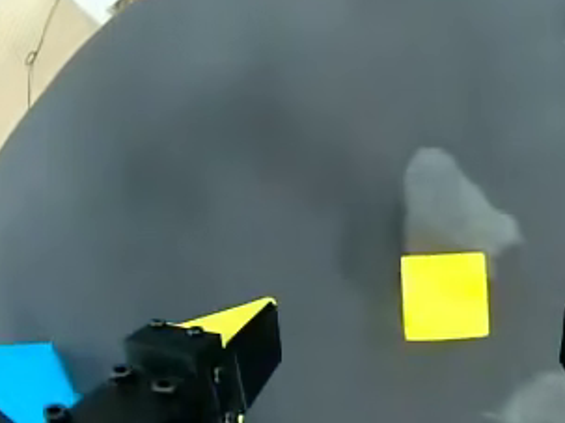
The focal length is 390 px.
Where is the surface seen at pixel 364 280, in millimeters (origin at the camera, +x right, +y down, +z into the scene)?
(35, 30, 167)

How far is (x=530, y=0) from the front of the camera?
15.7cm

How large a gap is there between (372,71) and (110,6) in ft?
4.52

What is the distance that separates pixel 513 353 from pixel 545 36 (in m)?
0.16

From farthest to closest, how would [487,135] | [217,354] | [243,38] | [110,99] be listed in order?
1. [110,99]
2. [243,38]
3. [487,135]
4. [217,354]

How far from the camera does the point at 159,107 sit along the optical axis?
0.22m

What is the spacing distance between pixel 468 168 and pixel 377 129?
4.6 cm

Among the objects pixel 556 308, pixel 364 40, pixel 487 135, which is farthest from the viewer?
pixel 364 40

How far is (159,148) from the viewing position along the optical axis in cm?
21.6

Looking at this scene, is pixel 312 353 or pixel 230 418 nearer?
pixel 230 418

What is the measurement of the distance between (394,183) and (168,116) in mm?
133

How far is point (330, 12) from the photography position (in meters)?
0.19

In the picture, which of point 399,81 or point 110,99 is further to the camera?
point 110,99

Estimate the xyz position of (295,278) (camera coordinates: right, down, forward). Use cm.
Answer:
(0.5, 3.0, 17.8)

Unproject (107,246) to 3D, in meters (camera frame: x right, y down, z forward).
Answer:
(-0.107, 0.023, 0.219)

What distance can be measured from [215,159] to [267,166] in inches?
1.20

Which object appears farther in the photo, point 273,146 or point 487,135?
point 273,146

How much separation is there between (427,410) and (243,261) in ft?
0.35

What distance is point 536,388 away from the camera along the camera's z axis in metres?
0.13

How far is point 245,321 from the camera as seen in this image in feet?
0.36

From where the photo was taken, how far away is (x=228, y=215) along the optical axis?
0.19m

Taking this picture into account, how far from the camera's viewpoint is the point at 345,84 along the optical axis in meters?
0.18

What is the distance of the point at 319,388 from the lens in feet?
0.55
